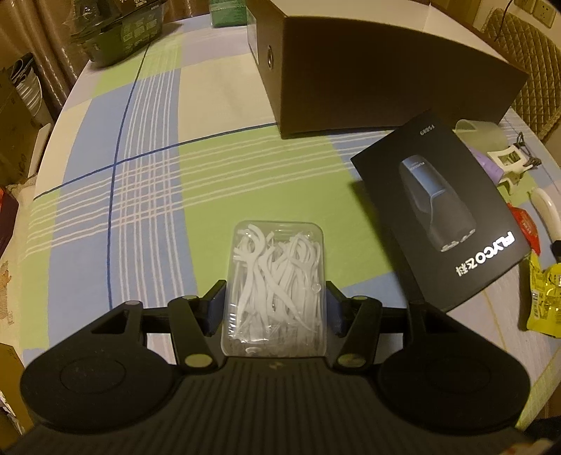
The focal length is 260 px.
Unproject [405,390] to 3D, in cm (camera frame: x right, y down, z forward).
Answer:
(3.0, 3.8, 4.5)

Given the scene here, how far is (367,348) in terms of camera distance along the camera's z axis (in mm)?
65

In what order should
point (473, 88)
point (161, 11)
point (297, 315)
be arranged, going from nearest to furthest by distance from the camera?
point (297, 315) < point (473, 88) < point (161, 11)

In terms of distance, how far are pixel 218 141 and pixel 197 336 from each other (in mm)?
202

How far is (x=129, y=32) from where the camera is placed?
30.7cm

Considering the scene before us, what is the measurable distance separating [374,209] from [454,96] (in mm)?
173

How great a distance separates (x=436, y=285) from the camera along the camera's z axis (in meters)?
0.127

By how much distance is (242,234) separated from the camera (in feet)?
0.507

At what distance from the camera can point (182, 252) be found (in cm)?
18.2

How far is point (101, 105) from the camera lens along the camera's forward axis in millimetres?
276

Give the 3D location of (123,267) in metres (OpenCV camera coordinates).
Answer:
(-0.117, 0.034, 0.175)

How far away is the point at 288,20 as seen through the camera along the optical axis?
0.451 ft

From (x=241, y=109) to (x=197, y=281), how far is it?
18.6 cm

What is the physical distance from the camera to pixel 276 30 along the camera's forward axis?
0.535 ft

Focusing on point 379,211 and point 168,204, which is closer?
point 379,211

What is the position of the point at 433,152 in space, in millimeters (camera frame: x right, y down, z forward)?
(107, -48, 149)

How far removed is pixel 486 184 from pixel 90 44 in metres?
0.537

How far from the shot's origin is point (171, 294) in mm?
166

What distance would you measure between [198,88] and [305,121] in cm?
15.3

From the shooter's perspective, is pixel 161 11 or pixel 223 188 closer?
pixel 223 188

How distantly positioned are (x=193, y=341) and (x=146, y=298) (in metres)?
0.117

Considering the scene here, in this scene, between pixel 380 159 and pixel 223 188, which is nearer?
pixel 380 159

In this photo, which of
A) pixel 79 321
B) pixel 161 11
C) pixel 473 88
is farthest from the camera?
pixel 161 11
